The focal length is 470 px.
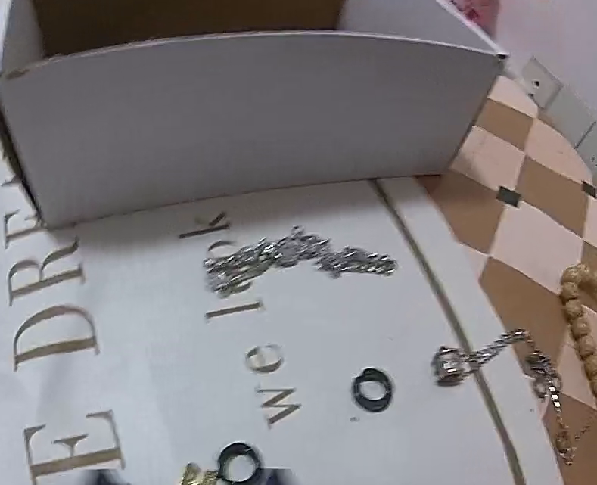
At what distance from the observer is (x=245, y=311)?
15.0cm

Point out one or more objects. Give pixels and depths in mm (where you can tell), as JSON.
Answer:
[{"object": "open white cardboard box", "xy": [241, 112], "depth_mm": 148}, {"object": "round charm", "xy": [453, 365], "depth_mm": 151}, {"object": "black ring", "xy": [241, 467]}]

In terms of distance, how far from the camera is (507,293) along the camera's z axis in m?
0.182

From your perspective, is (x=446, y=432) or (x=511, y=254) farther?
(x=511, y=254)

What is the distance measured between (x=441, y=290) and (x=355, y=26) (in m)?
0.161

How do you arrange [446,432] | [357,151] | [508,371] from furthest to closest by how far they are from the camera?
1. [357,151]
2. [508,371]
3. [446,432]

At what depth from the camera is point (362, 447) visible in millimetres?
130

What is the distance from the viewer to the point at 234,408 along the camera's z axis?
129 mm

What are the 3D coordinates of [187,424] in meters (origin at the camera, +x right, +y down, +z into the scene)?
(-0.031, 0.052, 0.123)

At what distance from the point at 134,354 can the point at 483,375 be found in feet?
0.401

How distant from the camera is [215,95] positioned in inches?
5.44

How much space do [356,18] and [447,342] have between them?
0.185m

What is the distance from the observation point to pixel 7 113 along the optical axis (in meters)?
0.110

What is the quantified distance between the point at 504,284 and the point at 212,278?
121 mm

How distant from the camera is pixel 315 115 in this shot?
160 mm

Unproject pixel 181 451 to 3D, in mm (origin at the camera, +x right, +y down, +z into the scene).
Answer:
(-32, 58, 117)

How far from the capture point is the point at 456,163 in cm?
22.7
